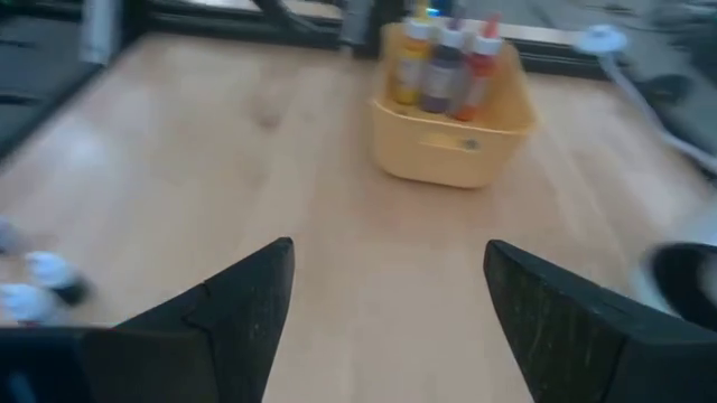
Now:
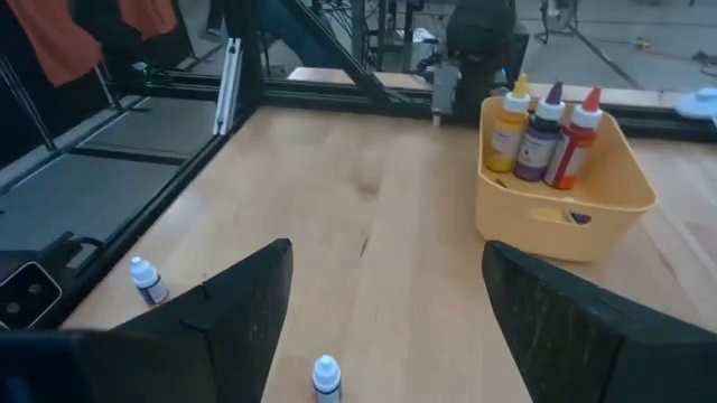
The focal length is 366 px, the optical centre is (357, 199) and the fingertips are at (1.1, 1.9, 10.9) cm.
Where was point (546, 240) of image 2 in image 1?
[442, 168]
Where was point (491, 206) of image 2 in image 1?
[389, 134]
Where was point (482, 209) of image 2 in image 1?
[379, 139]
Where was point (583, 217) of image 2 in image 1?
[474, 143]
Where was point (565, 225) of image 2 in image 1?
[458, 152]
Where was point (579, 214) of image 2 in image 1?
[470, 139]
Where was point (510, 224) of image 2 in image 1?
[408, 154]
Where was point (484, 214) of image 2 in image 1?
[382, 143]
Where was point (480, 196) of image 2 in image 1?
[377, 124]
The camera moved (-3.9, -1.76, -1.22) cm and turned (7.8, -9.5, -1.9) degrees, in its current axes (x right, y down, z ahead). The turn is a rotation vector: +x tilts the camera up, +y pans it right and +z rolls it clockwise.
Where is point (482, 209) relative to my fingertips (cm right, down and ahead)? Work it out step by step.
Match in image 1: (379, 139)
Lens distortion: small
Corrected for the turn = (379, 139) rotated by (-7.8, 9.5, 1.9) degrees = (442, 190)
Disparity in x = 442 - 482 = -40 px
Pixels from centre = 442 - 357 = 85 px
Depth = (focal length × move right - pixels from centre × move ahead) / disparity = (366 × (-3.9) - 85 × (-1.22)) / (-40) = (-1427.4 - (-103.7)) / (-40) = -1323.7 / (-40) = 33.1 cm
Right of the camera = (x - centre x) × depth / focal length = (482 - 357) × 33.1 / 366 = 11.3 cm
Down from the camera = (y - centre y) × depth / focal length = (209 - 199) × 33.1 / 366 = 0.9 cm
From the fingertips = (right, down, depth) - fingertips = (11.3, 0.9, 33.1) - (1.1, 1.9, 10.9) = (10.2, -1.0, 22.2) cm
Between the fingers? no
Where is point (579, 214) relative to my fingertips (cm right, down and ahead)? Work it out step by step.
Match in image 1: (470, 139)
Lens distortion: small
Corrected for the turn = (470, 139) rotated by (-7.8, 9.5, 1.9) degrees = (540, 192)
Disparity in x = 540 - 579 = -39 px
Pixels from centre = 540 - 357 = 183 px
Depth = (focal length × move right - pixels from centre × move ahead) / disparity = (366 × (-3.9) - 183 × (-1.22)) / (-39) = (-1427.4 - (-223.26)) / (-39) = -1204.14 / (-39) = 30.9 cm
Right of the camera ≈ 18.9 cm
Down from the camera ≈ 1.2 cm
From the fingertips = (right, down, depth) - fingertips = (18.9, 1.2, 30.9) - (1.1, 1.9, 10.9) = (17.8, -0.7, 20.0) cm
Between the fingers? no
